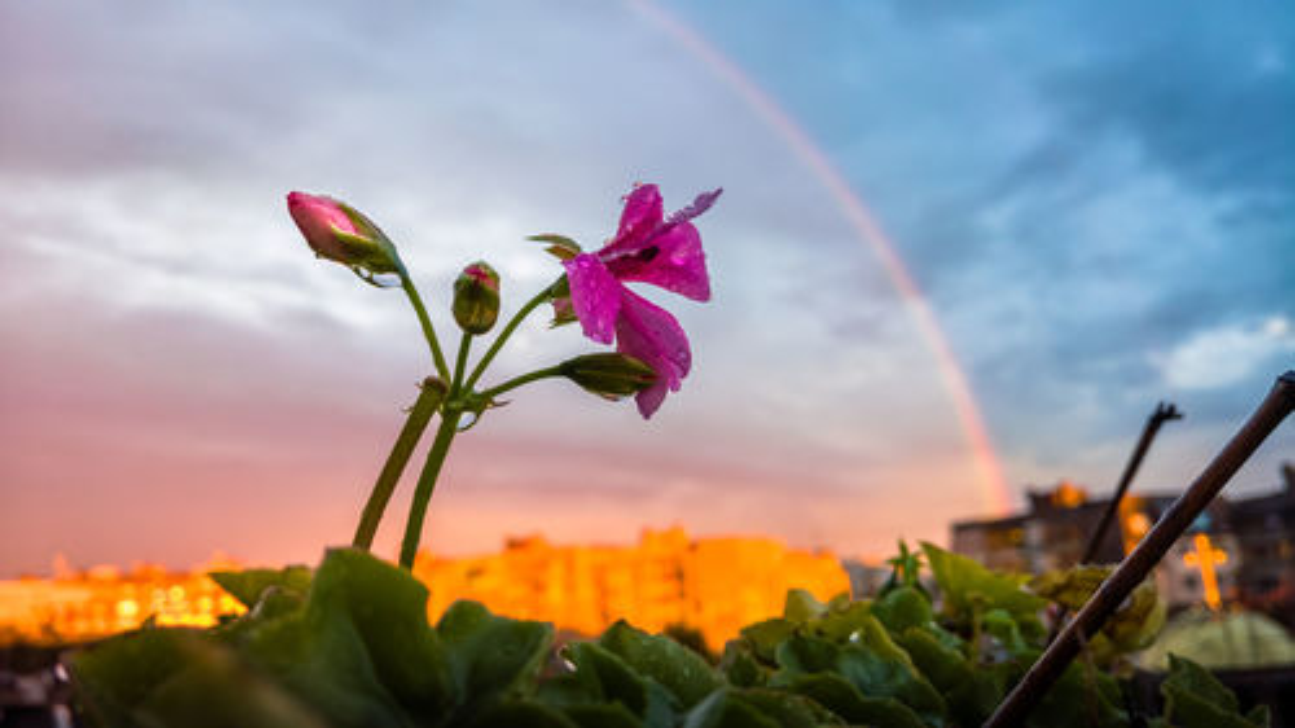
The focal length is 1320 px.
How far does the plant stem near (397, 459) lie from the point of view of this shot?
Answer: The plant stem near (397, 459) sits about 23 cm away.
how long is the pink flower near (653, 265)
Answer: Maybe 5 cm.
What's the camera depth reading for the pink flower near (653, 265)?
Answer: Around 27 cm.
